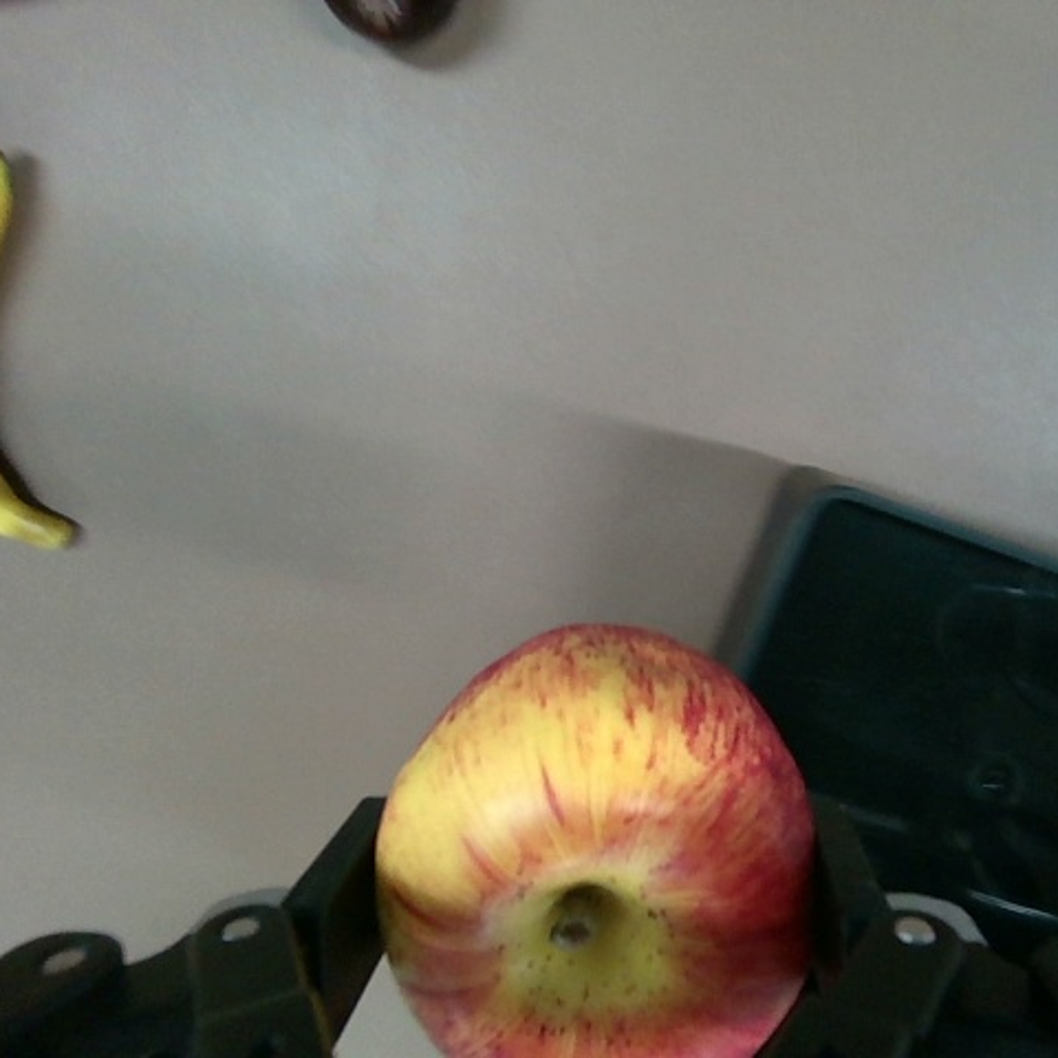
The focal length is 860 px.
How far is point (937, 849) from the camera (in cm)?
45.5
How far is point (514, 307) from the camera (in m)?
0.409
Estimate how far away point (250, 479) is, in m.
0.434
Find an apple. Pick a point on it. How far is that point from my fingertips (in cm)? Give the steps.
Where the fingertips would meet: at (601, 861), depth ≈ 16.4 cm
Apple: at (596, 847), depth ≈ 11.7 cm
Ahead = object depth - fingertip depth = 11.7 - 16.4 = -4.7 cm
Right of the fingertips ≈ 0.2 cm
Down from the fingertips ≈ -2.0 cm
Total distance = √(ahead² + right² + down²) = √((-4.7)² + 0.2² + (-2.0)²) = 5.1 cm
